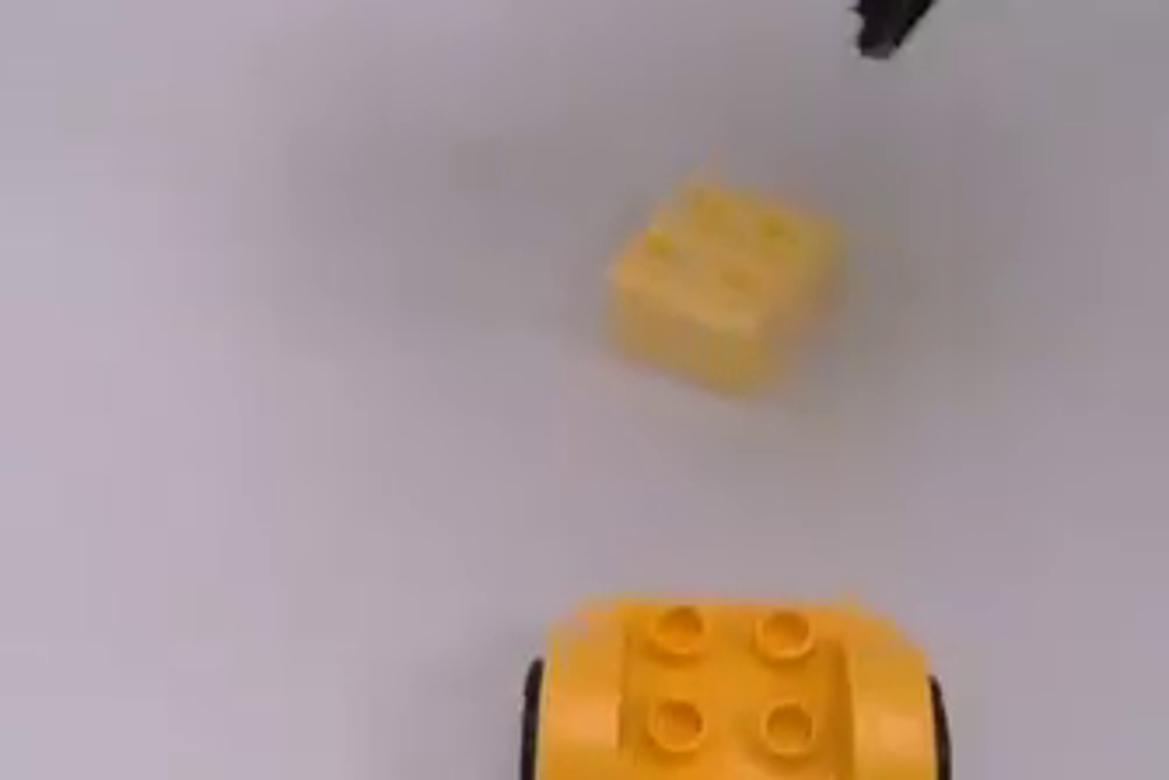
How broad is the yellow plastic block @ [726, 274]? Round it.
roughly 4 cm
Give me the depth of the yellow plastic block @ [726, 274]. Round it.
roughly 26 cm
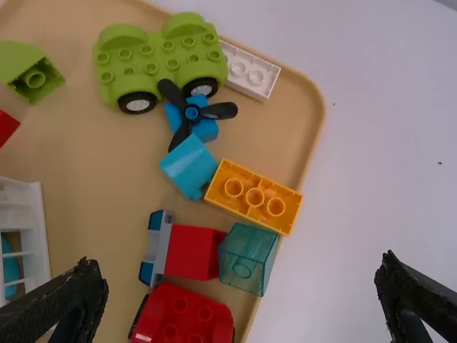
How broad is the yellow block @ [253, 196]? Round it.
roughly 3 cm
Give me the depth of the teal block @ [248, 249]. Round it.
roughly 18 cm
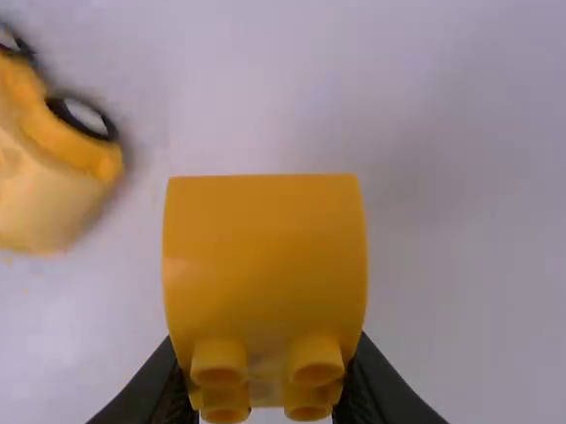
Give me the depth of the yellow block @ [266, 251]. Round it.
roughly 6 cm
